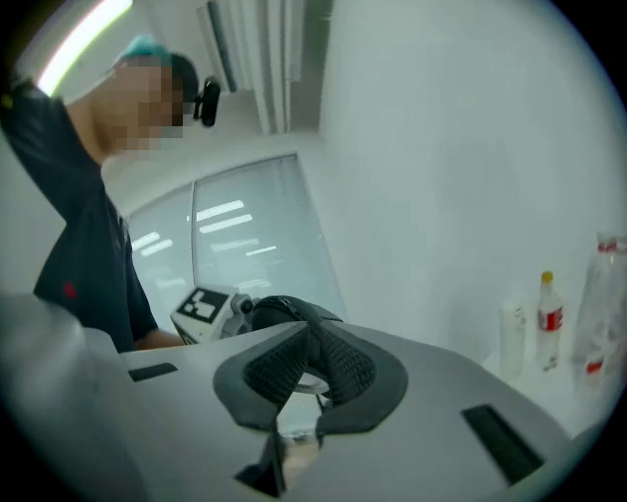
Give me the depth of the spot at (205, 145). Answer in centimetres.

about 137.8 cm

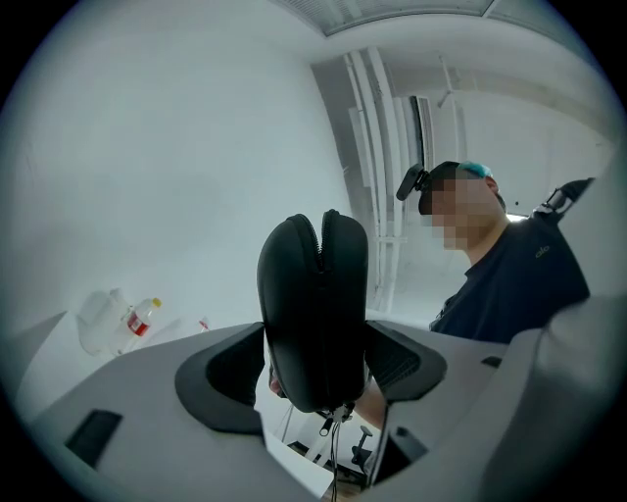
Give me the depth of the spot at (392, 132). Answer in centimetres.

about 109.0 cm

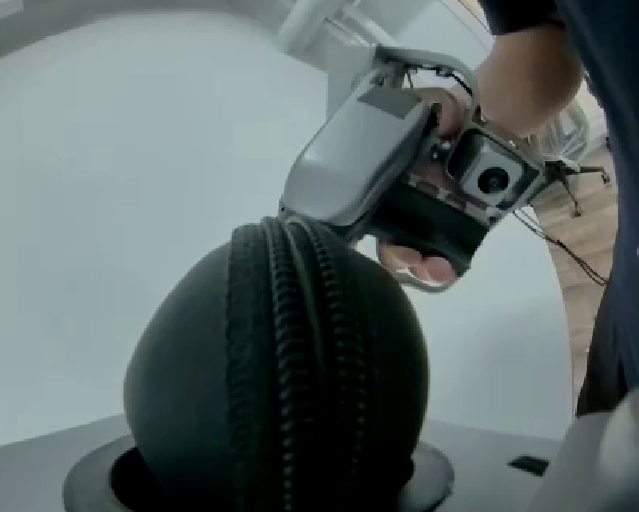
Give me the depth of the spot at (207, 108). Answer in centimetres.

about 79.0 cm

